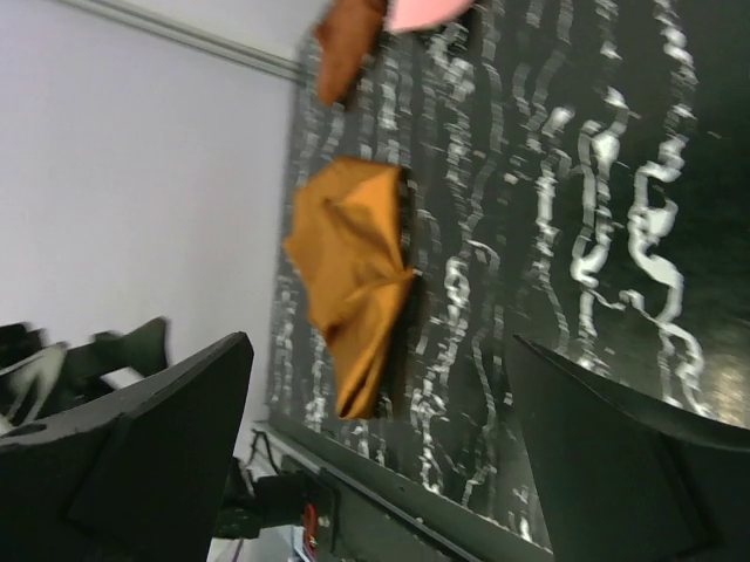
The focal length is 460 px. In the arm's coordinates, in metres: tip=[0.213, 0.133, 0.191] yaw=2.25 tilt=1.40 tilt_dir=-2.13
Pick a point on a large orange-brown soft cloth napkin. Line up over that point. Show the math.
Large orange-brown soft cloth napkin: at (342, 246)
Where the gripper would land: (682, 377)
Offset right in the image ~ -0.346 m
Offset up in the image ~ 0.199 m
Image right, in the arm's axes = (cos(yaw), sin(yaw)) = (cos(2.25), sin(2.25)) = (-0.628, 0.778)
Image up, in the arm's axes = (-sin(yaw), cos(yaw)) = (-0.778, -0.628)
Move = offset right * image right + offset up * image up = -0.346 * (-0.628, 0.778) + 0.199 * (-0.778, -0.628) = (0.062, -0.394) m
Goal = tip + move = (0.213, 0.133) + (0.062, -0.394) = (0.275, -0.261) m
Distance to move = sqrt(0.062**2 + (-0.394)**2) = 0.399 m
Already lined up (within 0.02 m)? 0.399 >= 0.02, so no
